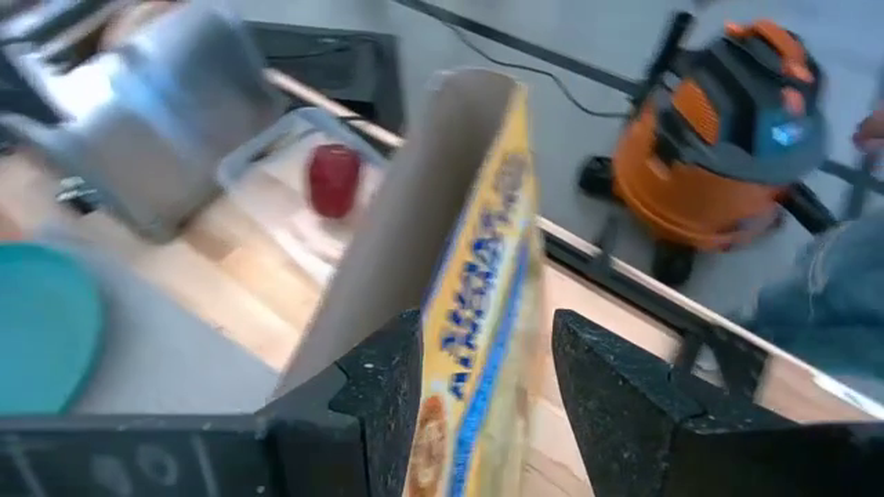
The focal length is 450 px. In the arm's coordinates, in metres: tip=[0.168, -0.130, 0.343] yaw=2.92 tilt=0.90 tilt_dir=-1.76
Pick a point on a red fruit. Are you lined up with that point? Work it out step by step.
Red fruit: at (333, 181)
Spot straight below the gripper: (477, 468)
Offset right in the picture: about -0.150 m
Offset up in the picture: about 0.276 m
Picture right, in the arm's axes = (cos(yaw), sin(yaw)) = (cos(2.92), sin(2.92)) = (-0.976, 0.220)
Picture up, in the arm's axes = (-sin(yaw), cos(yaw)) = (-0.220, -0.976)
Move = offset right * picture right + offset up * picture up = -0.150 * (-0.976, 0.220) + 0.276 * (-0.220, -0.976) = (0.086, -0.302) m
Goal = tip + move = (0.168, -0.130) + (0.086, -0.302) = (0.254, -0.432) m
Distance to move = sqrt(0.086^2 + (-0.302)^2) = 0.314 m
Lined up (within 0.02 m)? 0.314 >= 0.02, so no
